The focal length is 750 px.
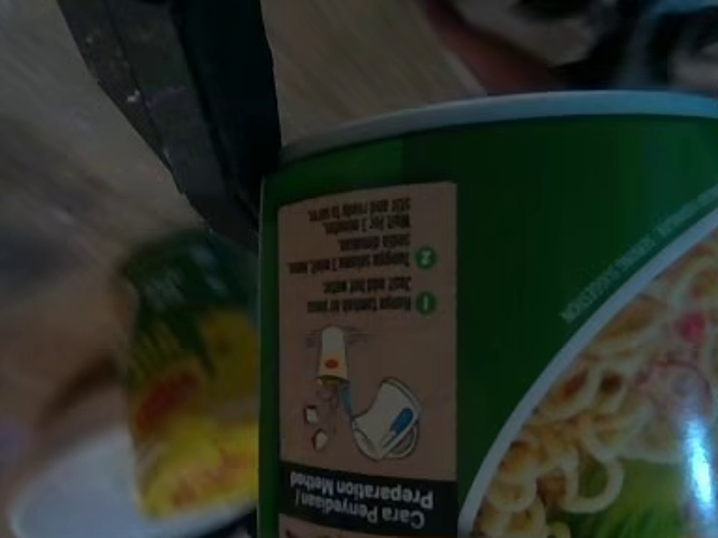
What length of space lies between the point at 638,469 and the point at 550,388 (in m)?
0.012

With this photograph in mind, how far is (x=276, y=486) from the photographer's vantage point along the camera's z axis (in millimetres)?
83

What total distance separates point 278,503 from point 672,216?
52mm

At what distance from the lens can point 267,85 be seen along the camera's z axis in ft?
0.311

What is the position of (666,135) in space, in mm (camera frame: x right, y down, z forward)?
(30, -13, 72)

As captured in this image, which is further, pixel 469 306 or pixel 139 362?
pixel 139 362

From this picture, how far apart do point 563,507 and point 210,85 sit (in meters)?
0.054

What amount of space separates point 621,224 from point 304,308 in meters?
0.034

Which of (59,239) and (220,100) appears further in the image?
(59,239)

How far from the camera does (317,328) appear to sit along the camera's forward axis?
0.079 metres

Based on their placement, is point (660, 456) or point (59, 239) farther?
point (59, 239)

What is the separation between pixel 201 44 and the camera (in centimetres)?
7.4

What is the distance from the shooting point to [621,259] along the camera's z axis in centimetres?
7.0

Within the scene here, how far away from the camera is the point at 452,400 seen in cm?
7.0

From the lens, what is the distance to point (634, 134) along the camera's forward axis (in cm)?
7.1

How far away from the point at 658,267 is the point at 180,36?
4.9cm

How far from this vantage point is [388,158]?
7.6cm

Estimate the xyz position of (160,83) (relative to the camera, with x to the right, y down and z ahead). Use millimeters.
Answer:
(-19, -18, 76)

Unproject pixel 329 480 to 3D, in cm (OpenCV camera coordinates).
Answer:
(-0.3, 2.2, 7.7)

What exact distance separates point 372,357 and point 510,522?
0.021 meters

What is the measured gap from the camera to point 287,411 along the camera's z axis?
3.23 inches
